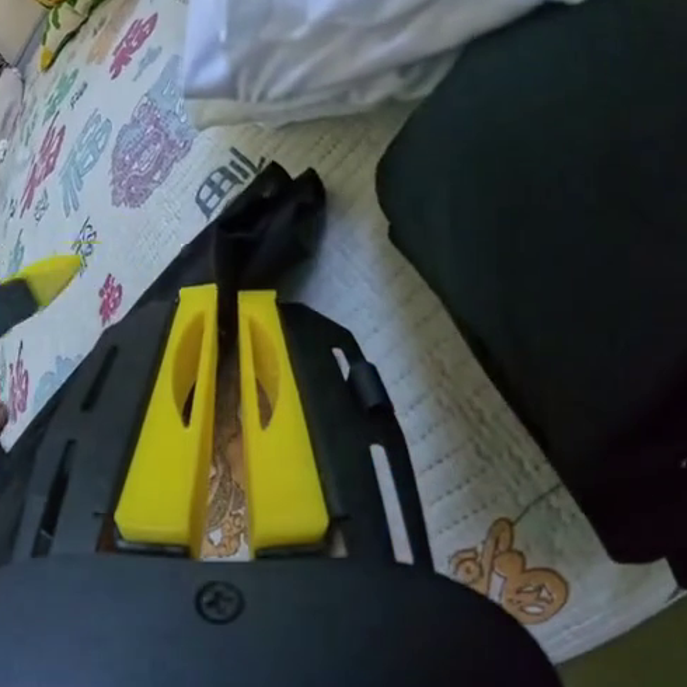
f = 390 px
Depth of the spot at pixel x=104, y=7 from the viewer? (in cm) 48.7 cm
Give me the difference in range between the spot at pixel x=136, y=91 and the spot at pixel x=313, y=80, the first being farther. (in cm) 19.0 cm
Report the depth value at the spot at pixel x=215, y=554. (in cm) 18.7 cm
If you measured from the camera, would the spot at pixel x=492, y=260 or the spot at pixel x=393, y=192 be closer? the spot at pixel x=492, y=260
